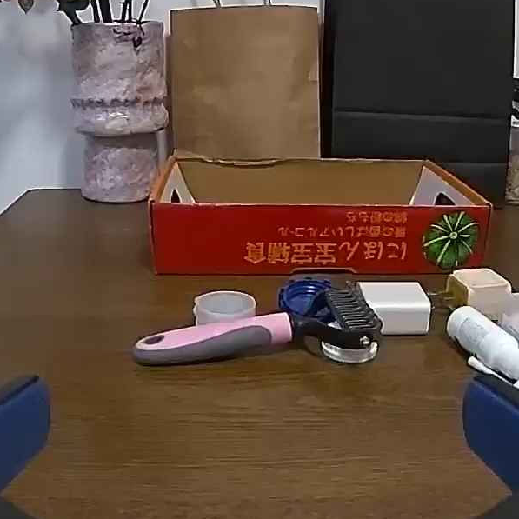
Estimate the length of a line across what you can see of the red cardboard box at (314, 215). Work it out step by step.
True size ≈ 32.3 cm
Edge pixels: (149, 214), (489, 218)
Apparent size = √((489 − 149)² + (218 − 214)²) = 340 px
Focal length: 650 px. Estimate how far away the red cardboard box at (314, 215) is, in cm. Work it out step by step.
Distance from the camera = focal length × true size ÷ apparent size = 650 × 32.3 ÷ 340 = 61.7 cm
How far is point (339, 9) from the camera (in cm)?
80.1
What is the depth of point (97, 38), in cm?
77.8
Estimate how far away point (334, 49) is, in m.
0.813
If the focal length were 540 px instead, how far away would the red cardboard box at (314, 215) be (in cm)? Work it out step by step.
Distance from the camera = focal length × true size ÷ apparent size = 540 × 32.3 ÷ 340 = 51.3 cm
